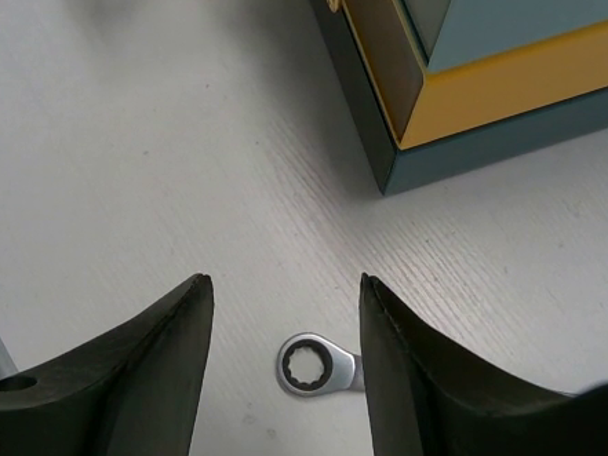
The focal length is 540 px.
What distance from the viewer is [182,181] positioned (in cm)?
34.3

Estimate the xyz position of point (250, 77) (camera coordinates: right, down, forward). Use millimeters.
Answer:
(-36, -99, 357)

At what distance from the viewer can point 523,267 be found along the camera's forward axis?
323 mm

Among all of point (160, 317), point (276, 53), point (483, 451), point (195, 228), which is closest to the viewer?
point (483, 451)

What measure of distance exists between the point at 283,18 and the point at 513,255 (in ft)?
0.710

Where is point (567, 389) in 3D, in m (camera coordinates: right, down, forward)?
(0.151, 0.092, 0.306)

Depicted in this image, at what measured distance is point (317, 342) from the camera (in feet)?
1.026

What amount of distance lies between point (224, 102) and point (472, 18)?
0.222m

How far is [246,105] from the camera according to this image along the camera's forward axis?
1.159 ft

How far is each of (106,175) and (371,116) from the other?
0.174 m

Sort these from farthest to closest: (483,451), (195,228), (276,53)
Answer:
(276,53) → (195,228) → (483,451)

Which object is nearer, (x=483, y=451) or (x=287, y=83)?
(x=483, y=451)

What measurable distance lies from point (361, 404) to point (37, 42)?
32.1cm

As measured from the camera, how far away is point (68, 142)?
352 millimetres

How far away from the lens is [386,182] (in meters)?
0.307

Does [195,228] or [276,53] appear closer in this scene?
[195,228]

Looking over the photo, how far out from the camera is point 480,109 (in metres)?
0.231

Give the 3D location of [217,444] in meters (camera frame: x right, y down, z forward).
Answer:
(-0.049, 0.123, 0.306)

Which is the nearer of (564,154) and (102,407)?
(102,407)

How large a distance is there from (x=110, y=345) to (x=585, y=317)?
11.77 inches

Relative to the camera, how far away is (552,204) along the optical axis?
33.1cm

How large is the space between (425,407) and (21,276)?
324mm

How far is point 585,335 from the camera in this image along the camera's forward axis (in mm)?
312
